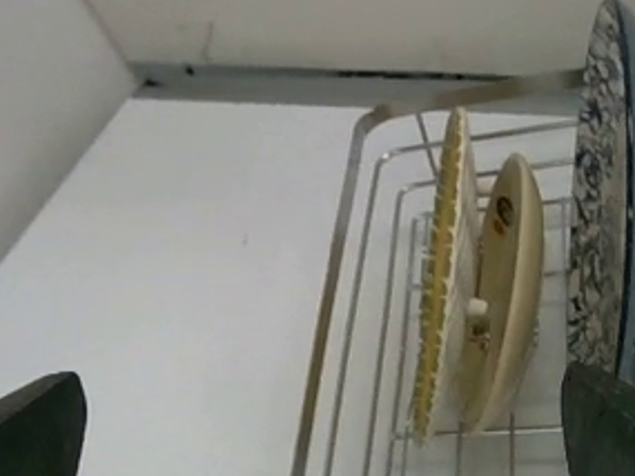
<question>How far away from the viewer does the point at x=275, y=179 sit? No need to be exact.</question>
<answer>715 mm</answer>
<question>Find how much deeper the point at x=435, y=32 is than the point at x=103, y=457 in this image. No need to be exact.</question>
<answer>121 mm</answer>
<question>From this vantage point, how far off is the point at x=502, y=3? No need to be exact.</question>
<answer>654 mm</answer>
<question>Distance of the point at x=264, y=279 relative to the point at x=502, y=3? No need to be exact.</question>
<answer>269 mm</answer>
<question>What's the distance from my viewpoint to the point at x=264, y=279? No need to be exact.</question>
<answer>643 mm</answer>
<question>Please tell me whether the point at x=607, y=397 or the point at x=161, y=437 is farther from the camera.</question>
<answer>the point at x=161, y=437</answer>
